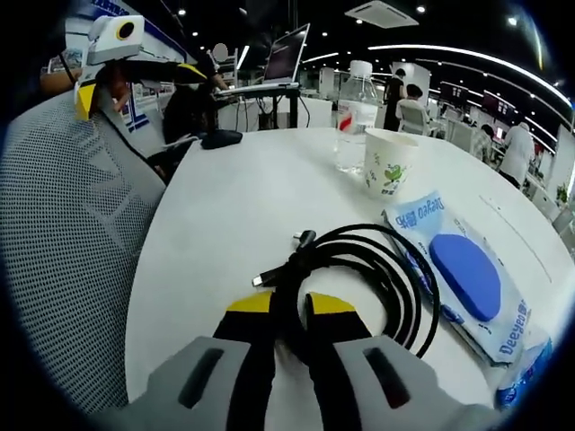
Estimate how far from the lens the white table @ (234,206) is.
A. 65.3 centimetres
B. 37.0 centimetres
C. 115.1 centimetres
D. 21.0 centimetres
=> D.
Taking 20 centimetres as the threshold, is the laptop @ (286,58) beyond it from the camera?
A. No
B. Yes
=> B.
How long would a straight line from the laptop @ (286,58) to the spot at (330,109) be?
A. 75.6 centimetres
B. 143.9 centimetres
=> B.
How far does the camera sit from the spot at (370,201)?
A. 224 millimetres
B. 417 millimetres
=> A.
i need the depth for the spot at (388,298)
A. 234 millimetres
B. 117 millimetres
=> B.
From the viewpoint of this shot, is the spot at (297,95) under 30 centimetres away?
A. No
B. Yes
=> A.
